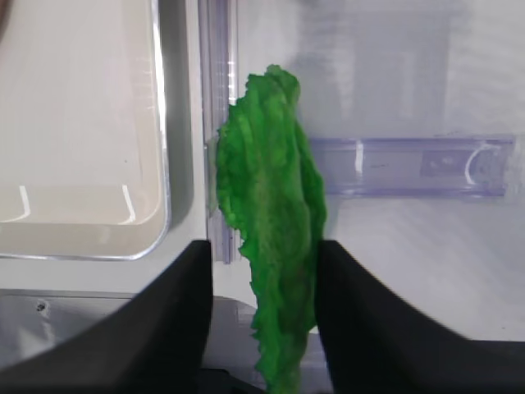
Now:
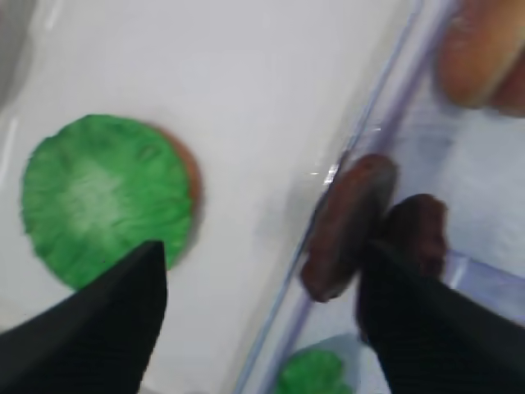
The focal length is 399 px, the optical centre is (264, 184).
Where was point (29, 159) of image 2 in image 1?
out of view
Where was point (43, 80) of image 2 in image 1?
out of view
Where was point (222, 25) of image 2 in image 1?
out of view
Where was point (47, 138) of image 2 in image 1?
out of view
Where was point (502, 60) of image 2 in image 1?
out of view
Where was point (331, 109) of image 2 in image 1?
out of view
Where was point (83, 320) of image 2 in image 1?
on the gripper
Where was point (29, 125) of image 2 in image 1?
out of view
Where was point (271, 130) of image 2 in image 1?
out of view
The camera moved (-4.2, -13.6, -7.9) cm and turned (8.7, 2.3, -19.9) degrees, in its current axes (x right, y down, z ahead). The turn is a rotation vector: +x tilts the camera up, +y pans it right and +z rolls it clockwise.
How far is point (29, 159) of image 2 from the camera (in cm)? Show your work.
Match in image 1: out of view, so can't triangulate
Estimated depth: about 28.1 cm
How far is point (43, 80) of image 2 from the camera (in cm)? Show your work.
Match in image 1: out of view, so can't triangulate
Estimated depth: about 29.2 cm
